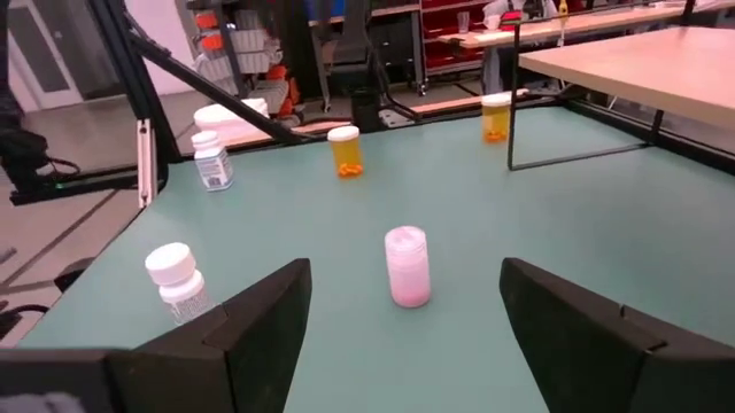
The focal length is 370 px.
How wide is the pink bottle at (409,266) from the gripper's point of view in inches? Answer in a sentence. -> The pink bottle at (409,266) is roughly 1.3 in across.
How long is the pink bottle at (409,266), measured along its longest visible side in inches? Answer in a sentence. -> The maximum extent of the pink bottle at (409,266) is roughly 2.7 in.
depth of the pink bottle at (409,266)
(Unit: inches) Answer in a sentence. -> Measured from the camera, the pink bottle at (409,266) is 11.2 in away.
